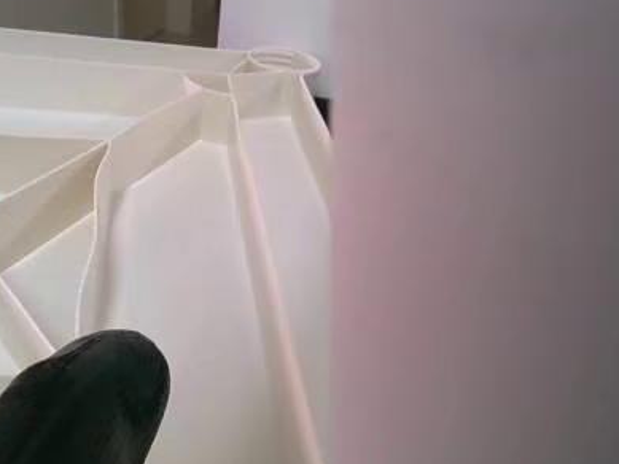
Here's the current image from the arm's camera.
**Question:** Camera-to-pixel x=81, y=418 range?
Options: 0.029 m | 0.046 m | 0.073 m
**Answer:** 0.073 m

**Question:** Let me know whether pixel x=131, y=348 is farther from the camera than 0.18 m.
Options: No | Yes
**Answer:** No

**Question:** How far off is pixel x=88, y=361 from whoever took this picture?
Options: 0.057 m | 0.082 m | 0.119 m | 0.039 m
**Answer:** 0.082 m

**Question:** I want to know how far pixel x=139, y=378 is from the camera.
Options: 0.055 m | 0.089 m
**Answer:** 0.089 m

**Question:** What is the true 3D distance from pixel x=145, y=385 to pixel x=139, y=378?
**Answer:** 0.002 m.

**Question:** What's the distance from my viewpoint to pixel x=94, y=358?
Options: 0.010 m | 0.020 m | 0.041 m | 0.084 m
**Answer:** 0.084 m

